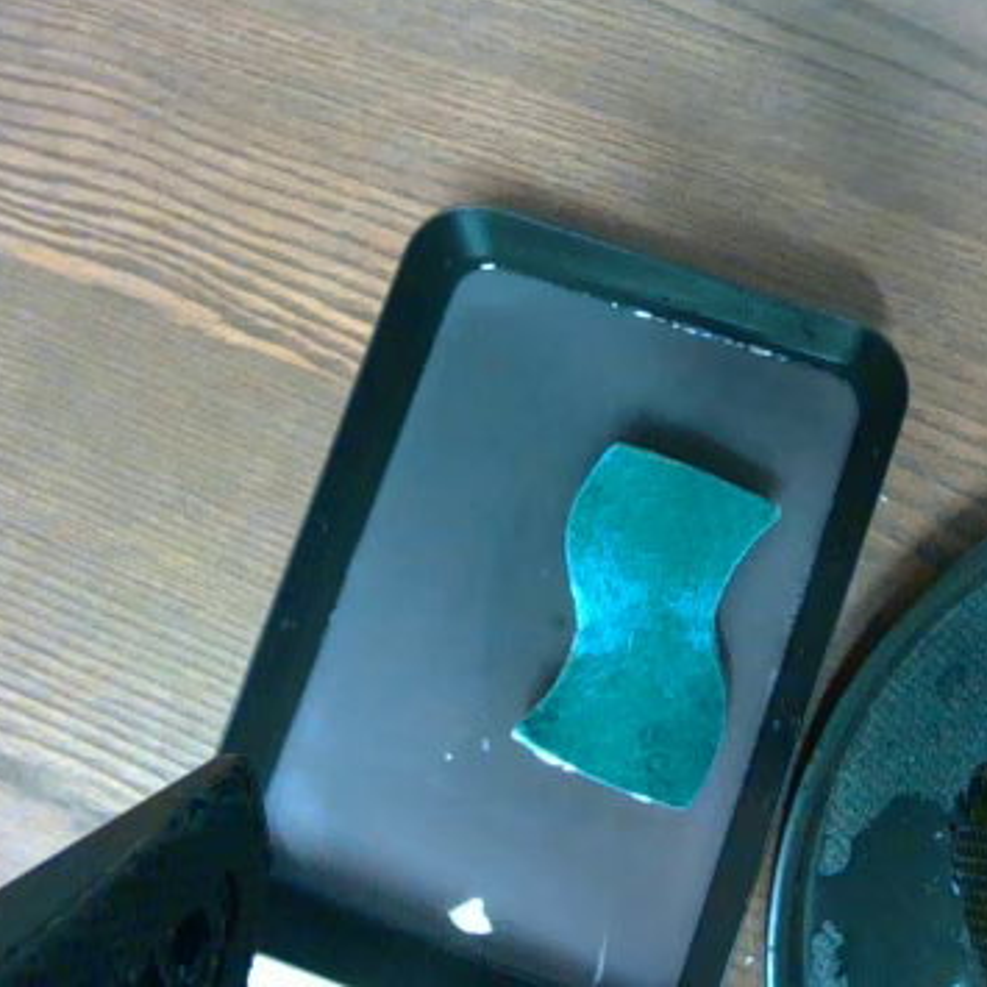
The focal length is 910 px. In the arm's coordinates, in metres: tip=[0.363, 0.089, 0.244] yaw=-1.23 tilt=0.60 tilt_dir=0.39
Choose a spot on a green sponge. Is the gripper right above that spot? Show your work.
Green sponge: pixel (624, 724)
Spot straight below the gripper: (626, 674)
Error right in the image ~ -0.001 m
Error up in the image ~ -0.017 m
Image right, in the arm's axes = (cos(yaw), sin(yaw)) = (cos(-1.23), sin(-1.23)) = (0.334, -0.942)
Image up, in the arm's axes = (-sin(yaw), cos(yaw)) = (0.942, 0.334)
Move = error right * image right + error up * image up = -0.001 * (0.334, -0.942) + (-0.017) * (0.942, 0.334) = (-0.016, -0.005) m
New position = tip + move = (0.363, 0.089) + (-0.016, -0.005) = (0.347, 0.084) m
Length of the move = sqrt((-0.016)**2 + (-0.005)**2) = 0.017 m
Lined up (within 0.02 m)? 0.017 < 0.02, so yes
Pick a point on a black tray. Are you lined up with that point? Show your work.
Black tray: pixel (557, 348)
Spot straight below the gripper: (626, 674)
Error right in the image ~ -0.029 m
Error up in the image ~ 0.125 m
Image right, in the arm's axes = (cos(yaw), sin(yaw)) = (cos(-1.23), sin(-1.23)) = (0.334, -0.942)
Image up, in the arm's axes = (-sin(yaw), cos(yaw)) = (0.942, 0.334)
Move = error right * image right + error up * image up = -0.029 * (0.334, -0.942) + 0.125 * (0.942, 0.334) = (0.108, 0.069) m
New position = tip + move = (0.363, 0.089) + (0.108, 0.069) = (0.471, 0.158) m
Length of the move = sqrt(0.108**2 + 0.069**2) = 0.128 m
Lined up (within 0.02 m)? 0.128 >= 0.02, so no
